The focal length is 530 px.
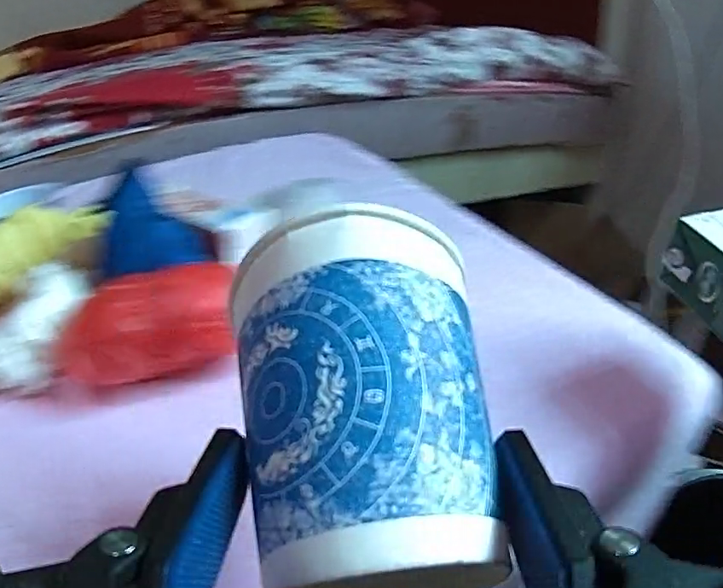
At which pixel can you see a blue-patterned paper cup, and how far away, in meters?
(361, 400), 0.092 meters

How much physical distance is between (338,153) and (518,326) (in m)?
0.35

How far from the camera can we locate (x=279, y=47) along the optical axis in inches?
37.28

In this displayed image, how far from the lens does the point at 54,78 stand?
2.819 feet

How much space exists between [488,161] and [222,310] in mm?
740

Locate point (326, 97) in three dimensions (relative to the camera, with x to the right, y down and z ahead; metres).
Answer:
(-0.047, -0.267, 0.675)

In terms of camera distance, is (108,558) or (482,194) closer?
(108,558)

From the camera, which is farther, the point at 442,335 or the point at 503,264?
the point at 503,264

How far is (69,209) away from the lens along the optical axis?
0.46 metres

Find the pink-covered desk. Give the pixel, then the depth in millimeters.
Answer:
(58, 494), 189 millimeters

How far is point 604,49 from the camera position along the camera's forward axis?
36.79 inches

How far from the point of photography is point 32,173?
1.744ft

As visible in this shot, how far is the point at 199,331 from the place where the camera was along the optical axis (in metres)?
0.23

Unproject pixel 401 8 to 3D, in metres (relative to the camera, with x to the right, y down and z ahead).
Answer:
(0.115, -0.850, 1.390)

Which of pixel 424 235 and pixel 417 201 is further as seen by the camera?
pixel 417 201

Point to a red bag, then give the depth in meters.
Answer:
(143, 328), 0.225 meters

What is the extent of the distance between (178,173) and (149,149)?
10.3 centimetres

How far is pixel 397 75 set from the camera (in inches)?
28.62

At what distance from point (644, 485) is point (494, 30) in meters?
0.88

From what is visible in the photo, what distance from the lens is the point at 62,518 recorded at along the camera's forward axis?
0.18 m
